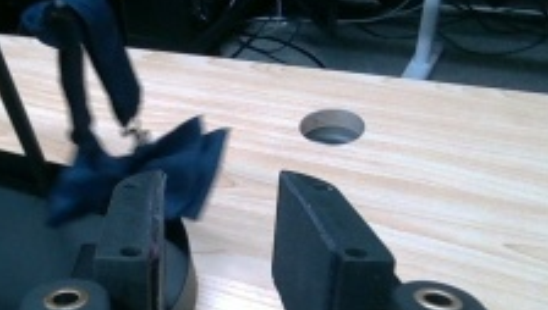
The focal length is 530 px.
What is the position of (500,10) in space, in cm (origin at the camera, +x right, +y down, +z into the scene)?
(74.6, -48.1, 199.8)

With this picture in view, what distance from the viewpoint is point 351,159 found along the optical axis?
405mm

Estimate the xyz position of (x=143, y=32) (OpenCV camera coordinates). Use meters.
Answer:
(-0.428, -0.399, 1.720)

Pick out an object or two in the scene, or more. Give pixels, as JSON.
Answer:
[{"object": "bow tie", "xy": [150, 167]}]

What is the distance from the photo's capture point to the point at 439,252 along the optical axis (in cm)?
33.2

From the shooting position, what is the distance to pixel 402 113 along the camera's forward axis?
0.45 meters

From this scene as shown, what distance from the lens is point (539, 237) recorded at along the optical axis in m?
0.34

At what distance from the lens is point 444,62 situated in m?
1.81

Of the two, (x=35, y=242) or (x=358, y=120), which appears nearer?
(x=35, y=242)

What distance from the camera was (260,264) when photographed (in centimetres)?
32.6

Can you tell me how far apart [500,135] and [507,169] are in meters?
0.04

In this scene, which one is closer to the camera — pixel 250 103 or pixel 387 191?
pixel 387 191

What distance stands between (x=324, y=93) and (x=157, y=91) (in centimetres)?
15.2

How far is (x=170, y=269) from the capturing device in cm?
32.1

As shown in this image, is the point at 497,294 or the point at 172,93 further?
the point at 172,93

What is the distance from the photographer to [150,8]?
5.471 ft

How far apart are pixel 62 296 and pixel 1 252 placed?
317 mm

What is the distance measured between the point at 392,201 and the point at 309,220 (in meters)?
0.29
